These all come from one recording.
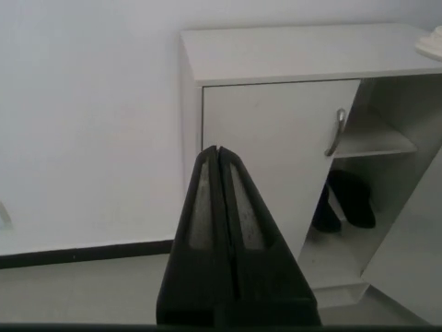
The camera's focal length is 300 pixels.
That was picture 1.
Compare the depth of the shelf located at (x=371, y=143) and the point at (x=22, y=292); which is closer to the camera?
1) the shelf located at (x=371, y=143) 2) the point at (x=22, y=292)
1
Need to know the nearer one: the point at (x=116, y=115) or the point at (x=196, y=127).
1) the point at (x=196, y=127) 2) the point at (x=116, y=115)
1
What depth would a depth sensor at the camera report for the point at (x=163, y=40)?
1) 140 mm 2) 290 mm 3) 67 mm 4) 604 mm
4
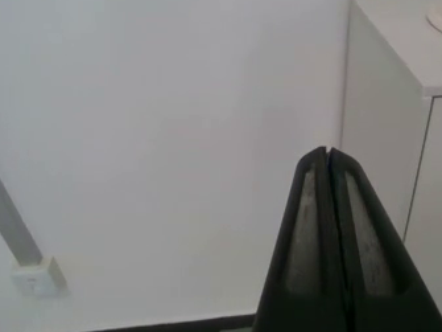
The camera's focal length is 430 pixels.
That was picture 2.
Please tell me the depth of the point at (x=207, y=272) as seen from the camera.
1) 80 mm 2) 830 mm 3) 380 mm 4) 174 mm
2
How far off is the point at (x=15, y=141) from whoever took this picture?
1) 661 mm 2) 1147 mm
1
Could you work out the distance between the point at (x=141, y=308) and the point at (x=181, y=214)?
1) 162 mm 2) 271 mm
2
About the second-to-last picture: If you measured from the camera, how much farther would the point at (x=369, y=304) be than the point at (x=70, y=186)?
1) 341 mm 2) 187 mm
2
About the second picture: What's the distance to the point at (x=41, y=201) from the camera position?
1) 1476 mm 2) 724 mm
2
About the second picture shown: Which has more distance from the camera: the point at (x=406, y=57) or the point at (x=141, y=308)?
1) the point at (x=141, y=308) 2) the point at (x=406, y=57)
1
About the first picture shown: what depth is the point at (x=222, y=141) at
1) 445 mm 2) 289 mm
1
